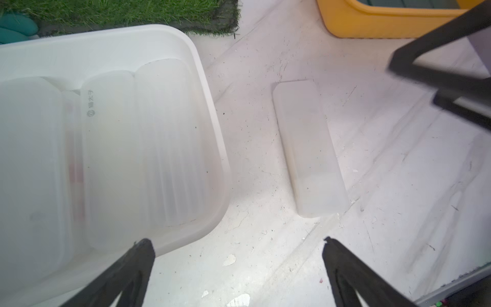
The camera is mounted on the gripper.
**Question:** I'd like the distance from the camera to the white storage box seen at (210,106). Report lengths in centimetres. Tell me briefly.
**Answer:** I'd say 20.0 centimetres.

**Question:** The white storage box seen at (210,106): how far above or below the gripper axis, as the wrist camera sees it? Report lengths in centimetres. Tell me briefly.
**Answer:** That's 4.1 centimetres up, gripper frame.

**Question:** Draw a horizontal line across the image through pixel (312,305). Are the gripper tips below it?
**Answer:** No.

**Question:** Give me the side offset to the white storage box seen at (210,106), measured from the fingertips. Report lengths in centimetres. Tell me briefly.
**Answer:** About 3.7 centimetres to the left.

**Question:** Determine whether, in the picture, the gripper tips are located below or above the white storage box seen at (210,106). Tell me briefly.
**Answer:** In the picture, the gripper tips are below the white storage box seen at (210,106).

